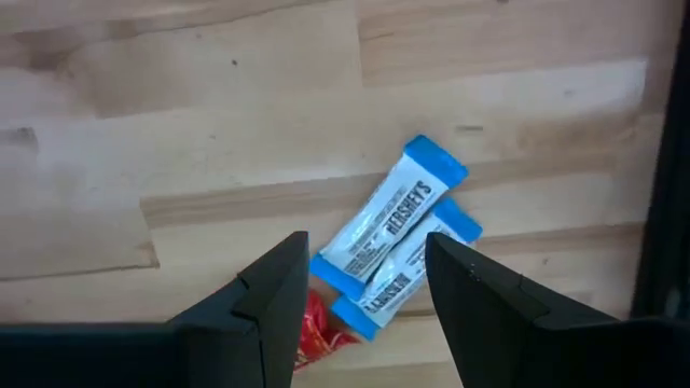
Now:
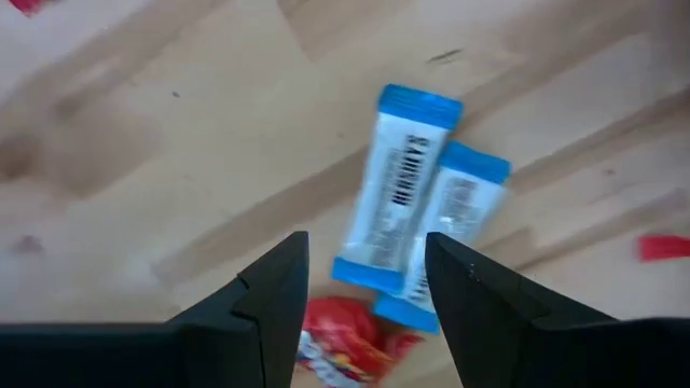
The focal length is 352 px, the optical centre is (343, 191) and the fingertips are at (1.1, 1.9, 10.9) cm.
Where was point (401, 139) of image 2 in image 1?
[412, 181]
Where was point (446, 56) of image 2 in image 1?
[471, 129]
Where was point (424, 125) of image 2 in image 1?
[432, 177]
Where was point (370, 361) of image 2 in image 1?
[313, 348]
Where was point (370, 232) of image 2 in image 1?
[355, 244]
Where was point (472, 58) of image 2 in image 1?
[489, 139]
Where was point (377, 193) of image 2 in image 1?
[374, 216]
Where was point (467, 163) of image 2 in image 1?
[452, 218]
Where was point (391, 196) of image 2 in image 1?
[384, 222]
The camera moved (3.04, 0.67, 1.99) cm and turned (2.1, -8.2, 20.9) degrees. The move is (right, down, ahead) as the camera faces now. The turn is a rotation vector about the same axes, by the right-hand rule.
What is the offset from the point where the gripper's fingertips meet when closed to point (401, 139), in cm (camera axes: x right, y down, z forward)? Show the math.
Match in image 1: (412, 181)
Lens distortion: small
Without the rotation = (412, 181) rotated by (-2.1, 8.2, -20.9) degrees = (459, 159)
Parallax in x = 459 - 401 = 58 px
Pixels from centre = 459 - 343 = 116 px
Depth = (focal length * move right - pixels from centre * move ahead) / parallax = (352 * 3.04 - 116 * 1.99) / 58 = (1070.08 - 230.84) / 58 = 839.24 / 58 = 14.5 cm
Right of the camera = (x - centre x) * depth / focal length = (401 - 343) * 14.5 / 352 = 2.4 cm
Down from the camera = (y - centre y) * depth / focal length = (139 - 191) * 14.5 / 352 = -2.1 cm
Offset = (right, down, depth) - fingertips = (2.4, -2.1, 14.5) - (1.1, 1.9, 10.9) = (1.3, -4.0, 3.6) cm
Would the fingertips close on that exact spot? no
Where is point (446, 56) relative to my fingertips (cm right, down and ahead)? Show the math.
Match in image 1: (471, 129)
Lens distortion: small
Without the rotation = (471, 129) rotated by (-2.1, 8.2, -20.9) degrees = (498, 86)
Parallax in x = 498 - 446 = 52 px
Pixels from centre = 498 - 343 = 155 px
Depth = (focal length * move right - pixels from centre * move ahead) / parallax = (352 * 3.04 - 155 * 1.99) / 52 = (1070.08 - 308.45) / 52 = 761.63 / 52 = 14.6 cm
Right of the camera = (x - centre x) * depth / focal length = (446 - 343) * 14.6 / 352 = 4.3 cm
Down from the camera = (y - centre y) * depth / focal length = (56 - 191) * 14.6 / 352 = -5.6 cm
Offset = (right, down, depth) - fingertips = (4.3, -5.6, 14.6) - (1.1, 1.9, 10.9) = (3.2, -7.5, 3.7) cm
Would the fingertips close on that exact spot? no
